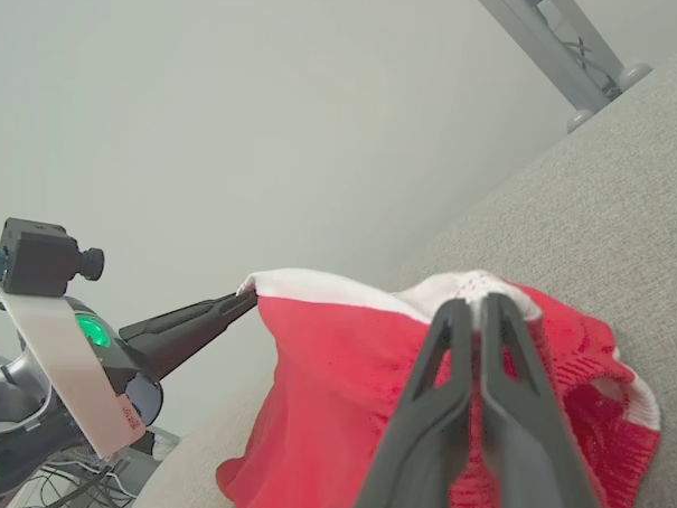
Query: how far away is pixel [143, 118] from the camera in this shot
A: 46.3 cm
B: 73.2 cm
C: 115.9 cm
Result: B
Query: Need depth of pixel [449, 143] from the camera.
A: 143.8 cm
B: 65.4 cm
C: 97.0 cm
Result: B
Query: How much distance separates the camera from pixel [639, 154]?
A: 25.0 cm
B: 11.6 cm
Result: A
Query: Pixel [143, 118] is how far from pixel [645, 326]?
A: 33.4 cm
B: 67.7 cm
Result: B
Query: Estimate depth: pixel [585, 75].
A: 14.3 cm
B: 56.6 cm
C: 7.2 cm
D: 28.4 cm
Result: B
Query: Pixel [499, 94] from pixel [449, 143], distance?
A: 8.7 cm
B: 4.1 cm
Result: A
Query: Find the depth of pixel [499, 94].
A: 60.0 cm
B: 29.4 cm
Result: A
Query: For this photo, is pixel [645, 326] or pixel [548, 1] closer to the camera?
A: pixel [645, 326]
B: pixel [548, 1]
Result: A
